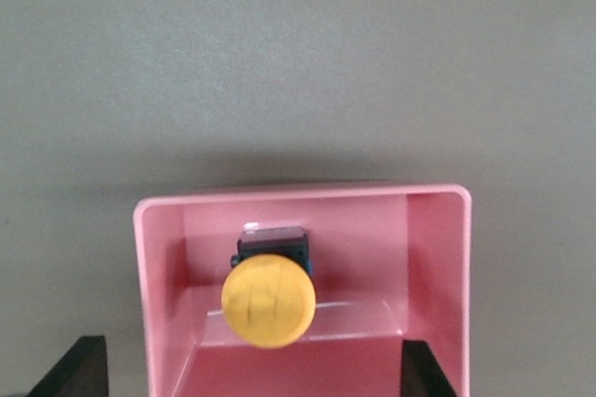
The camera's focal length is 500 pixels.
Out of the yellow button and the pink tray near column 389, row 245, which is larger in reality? pink tray
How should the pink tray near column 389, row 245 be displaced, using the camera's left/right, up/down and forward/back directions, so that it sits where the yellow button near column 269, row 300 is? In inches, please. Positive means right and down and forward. -2.6, 0.4, -3.3
